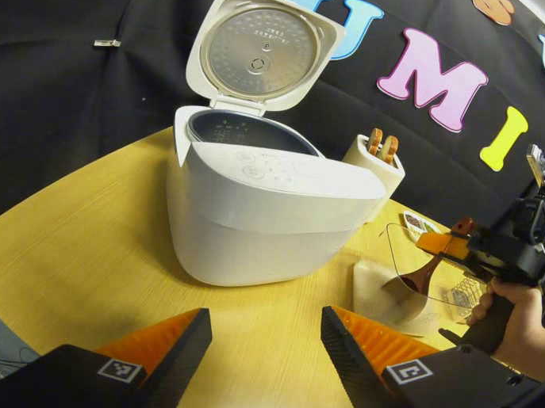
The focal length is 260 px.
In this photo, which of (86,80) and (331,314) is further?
(86,80)

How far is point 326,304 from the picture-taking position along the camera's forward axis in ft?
1.103

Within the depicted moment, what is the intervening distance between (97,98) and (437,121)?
1.210 m

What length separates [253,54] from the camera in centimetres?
35.8

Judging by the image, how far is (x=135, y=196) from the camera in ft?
1.257

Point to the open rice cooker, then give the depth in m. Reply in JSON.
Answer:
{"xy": [262, 217], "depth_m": 0.214}

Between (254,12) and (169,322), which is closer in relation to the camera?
(169,322)

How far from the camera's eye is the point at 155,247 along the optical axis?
0.317 meters

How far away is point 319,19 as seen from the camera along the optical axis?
0.310 metres

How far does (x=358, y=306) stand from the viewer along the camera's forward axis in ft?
1.075

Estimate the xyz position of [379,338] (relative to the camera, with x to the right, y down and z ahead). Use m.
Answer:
(0.053, 0.076, 0.101)

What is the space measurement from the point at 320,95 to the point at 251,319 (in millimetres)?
715

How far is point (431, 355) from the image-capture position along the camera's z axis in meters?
0.071

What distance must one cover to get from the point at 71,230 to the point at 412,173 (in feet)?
3.124

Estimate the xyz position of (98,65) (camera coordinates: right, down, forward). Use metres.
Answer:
(-0.602, -0.548, 0.598)

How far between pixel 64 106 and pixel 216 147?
2.625ft

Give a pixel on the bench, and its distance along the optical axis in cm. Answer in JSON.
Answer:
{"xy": [86, 248], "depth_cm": 26.3}

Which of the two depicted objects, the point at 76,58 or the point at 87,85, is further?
the point at 87,85

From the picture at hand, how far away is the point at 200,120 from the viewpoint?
0.366m
